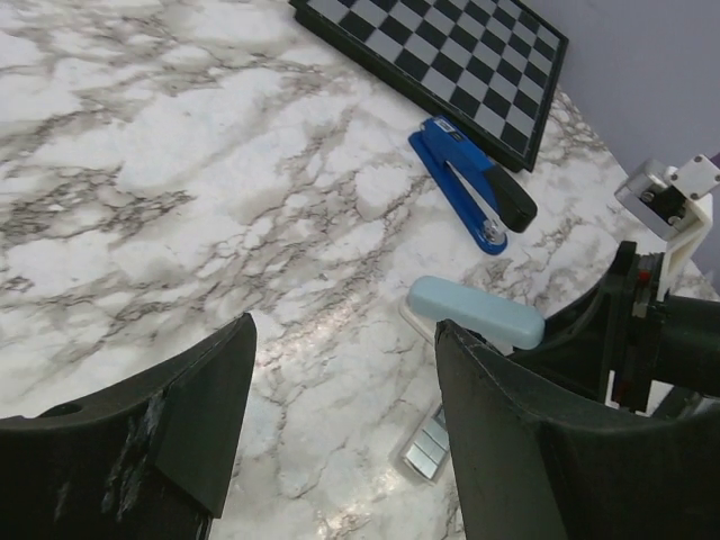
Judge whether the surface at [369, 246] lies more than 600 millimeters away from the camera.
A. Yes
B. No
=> B.
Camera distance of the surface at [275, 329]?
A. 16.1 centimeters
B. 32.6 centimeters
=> B.
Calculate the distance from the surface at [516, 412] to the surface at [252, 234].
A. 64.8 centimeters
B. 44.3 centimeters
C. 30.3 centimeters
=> C.
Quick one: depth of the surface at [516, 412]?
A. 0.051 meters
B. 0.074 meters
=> B.
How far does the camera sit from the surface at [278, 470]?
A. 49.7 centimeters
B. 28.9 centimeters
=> B.
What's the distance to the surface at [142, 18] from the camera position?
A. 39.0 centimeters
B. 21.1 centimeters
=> A.
